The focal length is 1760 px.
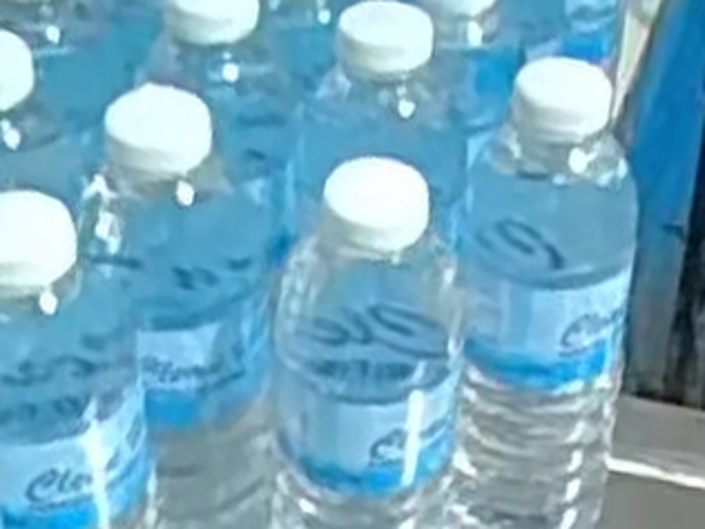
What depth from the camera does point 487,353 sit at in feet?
1.954

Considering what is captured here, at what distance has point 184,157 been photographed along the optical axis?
0.549 meters

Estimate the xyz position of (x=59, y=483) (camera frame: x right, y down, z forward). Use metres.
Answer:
(-0.087, 0.065, 0.537)

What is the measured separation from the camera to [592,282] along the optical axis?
23.08 inches

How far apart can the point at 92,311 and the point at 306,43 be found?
0.728ft

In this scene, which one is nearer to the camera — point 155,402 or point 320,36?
point 155,402

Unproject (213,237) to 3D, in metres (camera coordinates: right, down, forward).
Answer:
(-0.044, -0.009, 0.576)

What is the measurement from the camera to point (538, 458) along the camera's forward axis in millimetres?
626

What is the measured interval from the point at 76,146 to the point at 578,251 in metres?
0.180

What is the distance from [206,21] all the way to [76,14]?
0.070 meters

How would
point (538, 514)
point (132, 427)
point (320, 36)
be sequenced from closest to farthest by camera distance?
point (132, 427) → point (538, 514) → point (320, 36)

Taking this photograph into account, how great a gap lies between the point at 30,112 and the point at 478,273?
0.155 m

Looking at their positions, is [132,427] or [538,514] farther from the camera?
[538,514]

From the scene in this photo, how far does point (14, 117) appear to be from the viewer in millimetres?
591

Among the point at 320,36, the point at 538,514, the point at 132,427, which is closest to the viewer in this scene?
the point at 132,427

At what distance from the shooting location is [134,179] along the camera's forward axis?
54.8cm

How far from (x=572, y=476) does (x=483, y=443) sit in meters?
0.040

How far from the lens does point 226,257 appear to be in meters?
0.584

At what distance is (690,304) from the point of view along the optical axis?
76.03 inches

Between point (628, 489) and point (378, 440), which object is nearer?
point (378, 440)

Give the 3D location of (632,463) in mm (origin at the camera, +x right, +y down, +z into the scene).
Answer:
(115, 82, 714)

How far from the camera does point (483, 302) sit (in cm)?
58.6

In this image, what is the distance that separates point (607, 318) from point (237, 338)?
12.3cm
